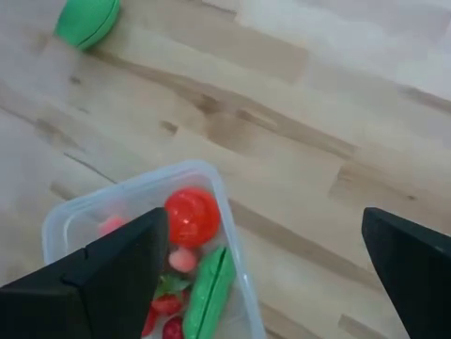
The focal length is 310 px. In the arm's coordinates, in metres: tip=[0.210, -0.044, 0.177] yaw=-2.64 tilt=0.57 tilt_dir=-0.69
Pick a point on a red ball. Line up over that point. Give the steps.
Red ball: at (193, 216)
Spot straight below the gripper: (304, 222)
Error right in the image ≈ -0.092 m
Error up in the image ≈ 0.006 m
Image right, in the arm's axes = (cos(yaw), sin(yaw)) = (cos(-2.64), sin(-2.64)) = (-0.877, -0.481)
Image up, in the arm's axes = (-sin(yaw), cos(yaw)) = (0.481, -0.877)
Move = error right * image right + error up * image up = -0.092 * (-0.877, -0.481) + 0.006 * (0.481, -0.877) = (0.084, 0.039) m
New position = tip + move = (0.210, -0.044) + (0.084, 0.039) = (0.294, -0.005) m
Distance to move = sqrt(0.084^2 + 0.039^2) = 0.093 m
Lined up before the move (within 0.02 m)? 0.093 >= 0.02, so no
